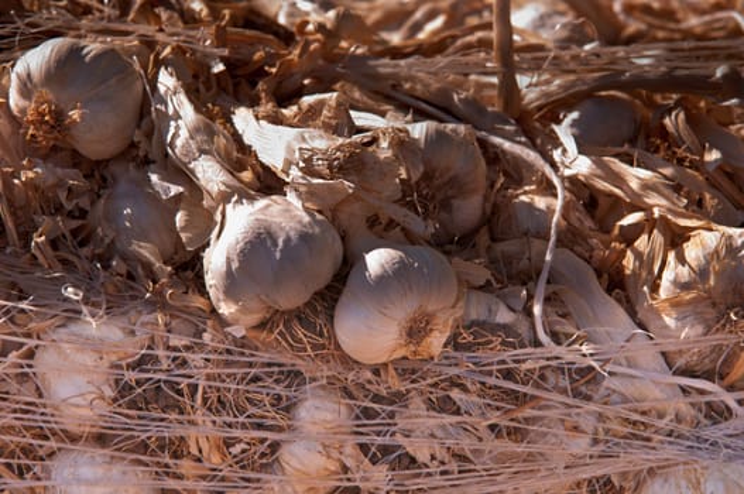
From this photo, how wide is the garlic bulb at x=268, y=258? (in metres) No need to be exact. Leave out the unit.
0.05
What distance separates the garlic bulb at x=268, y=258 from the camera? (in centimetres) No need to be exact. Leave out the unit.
50
